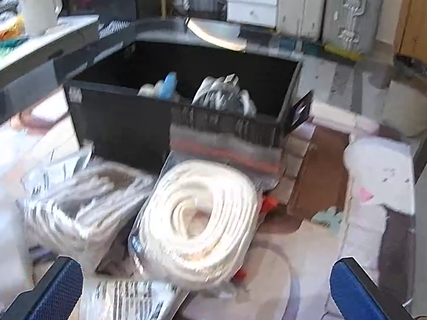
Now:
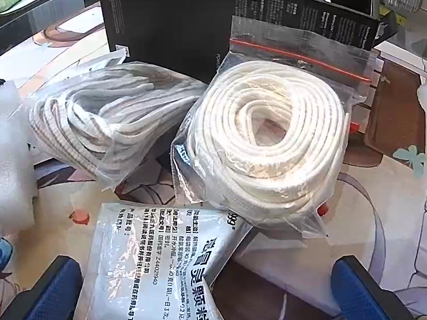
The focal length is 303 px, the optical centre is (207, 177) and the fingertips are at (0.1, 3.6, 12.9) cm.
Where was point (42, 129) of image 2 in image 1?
[36, 229]
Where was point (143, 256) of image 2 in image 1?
[116, 314]
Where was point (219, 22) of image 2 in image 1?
[162, 127]
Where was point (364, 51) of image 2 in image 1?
[272, 148]
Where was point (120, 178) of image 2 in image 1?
[96, 262]
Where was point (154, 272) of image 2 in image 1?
out of view
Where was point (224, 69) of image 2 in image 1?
[165, 172]
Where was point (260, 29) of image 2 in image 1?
[192, 134]
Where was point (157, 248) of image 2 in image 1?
[125, 309]
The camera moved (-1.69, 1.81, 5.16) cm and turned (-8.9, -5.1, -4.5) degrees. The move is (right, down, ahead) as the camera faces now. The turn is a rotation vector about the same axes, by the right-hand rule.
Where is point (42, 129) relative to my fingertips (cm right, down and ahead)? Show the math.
Same point in image 1: (36, 229)
Lens distortion: too large to triangulate
Depth by eye ≈ 11.1 cm
Right of the camera ≈ -6.8 cm
Down from the camera ≈ -2.0 cm
From the fingertips = (right, down, depth) - fingertips = (-6.8, -2.0, 11.1) - (0.1, 3.6, 12.9) = (-6.9, -5.6, -1.8) cm
Between the fingers? no
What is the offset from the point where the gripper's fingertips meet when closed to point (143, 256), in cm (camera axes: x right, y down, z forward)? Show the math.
Same point in image 1: (116, 314)
Lens distortion: too large to triangulate
Depth by eye ≈ 11.4 cm
Right of the camera ≈ -2.5 cm
Down from the camera ≈ 3.1 cm
From the fingertips = (right, down, depth) - fingertips = (-2.5, 3.1, 11.4) - (0.1, 3.6, 12.9) = (-2.6, -0.5, -1.5) cm
Between the fingers? maybe
